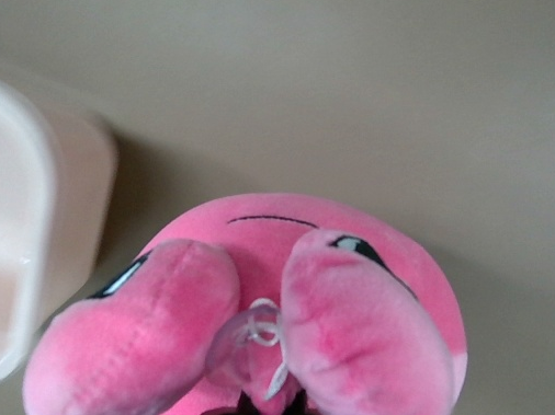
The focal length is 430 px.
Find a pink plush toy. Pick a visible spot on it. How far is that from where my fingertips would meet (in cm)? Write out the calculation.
Where the fingertips would meet: at (280, 393), depth ≈ 16.4 cm
Pink plush toy: at (270, 297), depth ≈ 13.4 cm
Ahead = object depth - fingertip depth = 13.4 - 16.4 = -3.0 cm
Right of the fingertips ≈ -0.1 cm
Down from the fingertips ≈ -4.1 cm
Straight-line distance = sqrt(ahead^2 + right^2 + down^2) = sqrt((-3.0)^2 + (-0.1)^2 + (-4.1)^2) = 5.1 cm
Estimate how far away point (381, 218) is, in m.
0.41
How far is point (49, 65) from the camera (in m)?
0.39
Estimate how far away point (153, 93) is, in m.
0.39
